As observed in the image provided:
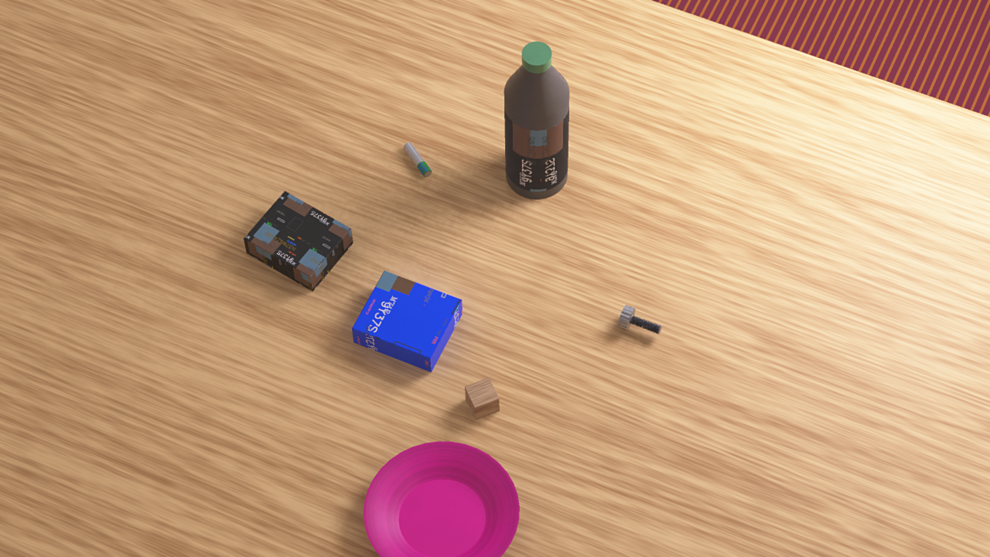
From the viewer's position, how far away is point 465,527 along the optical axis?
2159 mm

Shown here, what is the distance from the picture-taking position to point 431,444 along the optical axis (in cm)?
218.8

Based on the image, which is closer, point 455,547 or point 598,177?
point 455,547

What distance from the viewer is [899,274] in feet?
7.574

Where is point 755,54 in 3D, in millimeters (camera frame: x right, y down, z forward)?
(288, -247, 2463)

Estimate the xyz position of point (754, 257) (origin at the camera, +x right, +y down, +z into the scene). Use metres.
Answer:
(0.270, -0.022, 2.322)

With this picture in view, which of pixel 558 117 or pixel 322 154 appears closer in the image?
pixel 558 117

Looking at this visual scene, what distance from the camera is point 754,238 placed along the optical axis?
7.659 feet

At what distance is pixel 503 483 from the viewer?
2167 millimetres

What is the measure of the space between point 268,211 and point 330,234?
0.072 m

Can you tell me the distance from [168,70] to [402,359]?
0.459m

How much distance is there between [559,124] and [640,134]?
16.8cm

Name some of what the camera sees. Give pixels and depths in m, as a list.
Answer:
- plate (442,504): 2.172 m
- cube (482,398): 2.208 m

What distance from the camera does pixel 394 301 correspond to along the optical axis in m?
2.266

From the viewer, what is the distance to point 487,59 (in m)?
2.464

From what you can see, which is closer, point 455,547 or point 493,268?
point 455,547

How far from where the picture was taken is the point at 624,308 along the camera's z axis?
89.14 inches

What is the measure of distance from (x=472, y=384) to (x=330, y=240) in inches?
8.84
